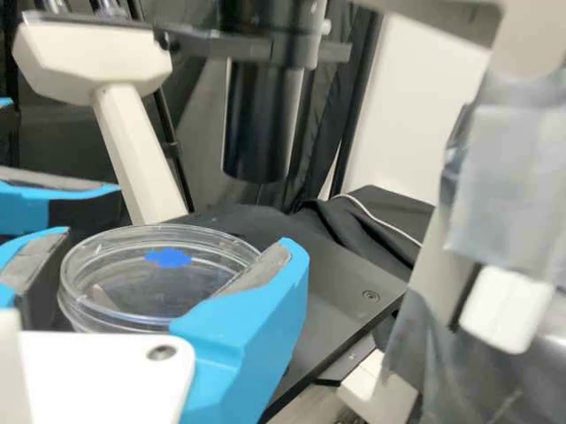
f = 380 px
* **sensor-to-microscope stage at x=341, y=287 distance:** 29 centimetres.
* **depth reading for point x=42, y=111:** 74 centimetres.
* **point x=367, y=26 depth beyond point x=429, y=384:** 76 centimetres.
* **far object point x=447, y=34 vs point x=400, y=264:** Point x=400, y=264.
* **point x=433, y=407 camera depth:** 17 centimetres.
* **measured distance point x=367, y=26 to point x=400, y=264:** 59 centimetres.
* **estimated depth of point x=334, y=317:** 26 centimetres.
